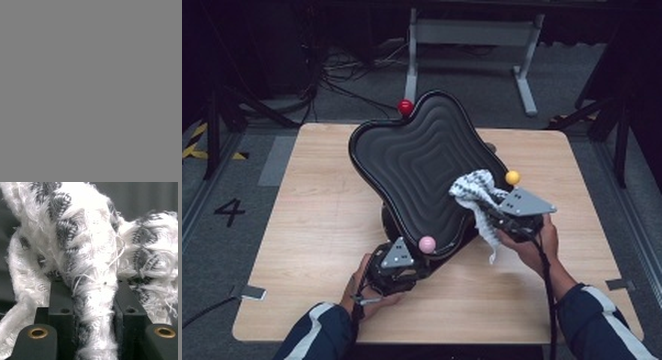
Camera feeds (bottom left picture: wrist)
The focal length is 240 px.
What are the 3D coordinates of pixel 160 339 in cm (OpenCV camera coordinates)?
(2.0, 1.9, 6.8)

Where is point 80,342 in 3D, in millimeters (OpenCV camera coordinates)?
(-3, 24, 78)

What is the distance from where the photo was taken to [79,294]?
8.2 cm

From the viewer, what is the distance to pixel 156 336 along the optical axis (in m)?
0.069

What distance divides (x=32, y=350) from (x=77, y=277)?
31mm

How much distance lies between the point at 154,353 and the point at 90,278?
1.25 inches

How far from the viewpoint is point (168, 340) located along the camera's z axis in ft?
0.221

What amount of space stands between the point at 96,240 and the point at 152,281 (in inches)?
1.21

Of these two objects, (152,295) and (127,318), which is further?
(152,295)

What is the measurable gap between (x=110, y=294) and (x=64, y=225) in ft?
0.096

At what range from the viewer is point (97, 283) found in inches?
3.27

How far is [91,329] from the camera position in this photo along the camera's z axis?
0.078 m

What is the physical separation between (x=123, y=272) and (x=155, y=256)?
14 mm

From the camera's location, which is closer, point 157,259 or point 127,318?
point 127,318

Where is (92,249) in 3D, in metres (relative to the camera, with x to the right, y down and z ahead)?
(0.001, -0.007, 0.085)

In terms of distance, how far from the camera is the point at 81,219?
0.085 m

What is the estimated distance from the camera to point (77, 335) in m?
0.079

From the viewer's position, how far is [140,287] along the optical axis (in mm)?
100

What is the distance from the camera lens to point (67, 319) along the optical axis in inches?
2.92

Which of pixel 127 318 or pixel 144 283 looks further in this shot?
pixel 144 283
